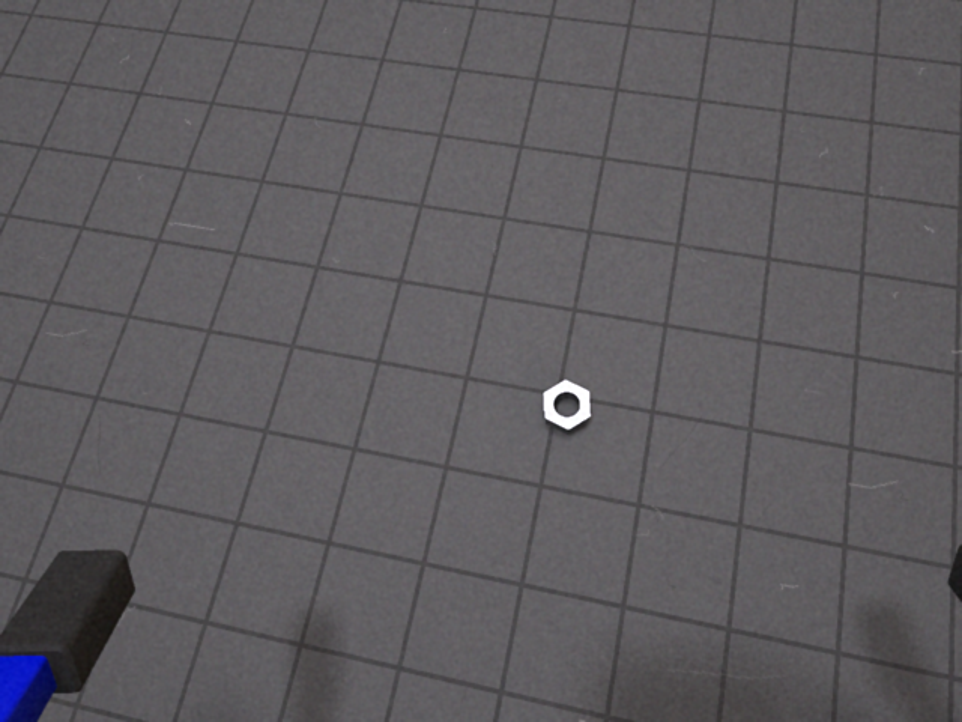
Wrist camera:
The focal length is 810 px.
How much more must the gripper move forward for its fingers to be level with the nut?
Answer:
7.8 centimetres
What advance is still needed to bring the fingertips level with the surface at [332, 704]?
Answer:
3.5 centimetres
Determine if the end effector, advanced 20 centimetres along its pointing direction, would still be short of the surface at [355, 322]. Reply YES or NO.
Answer:
NO
For the next grasp on the nut, shift left or shift right?
Answer:
Right
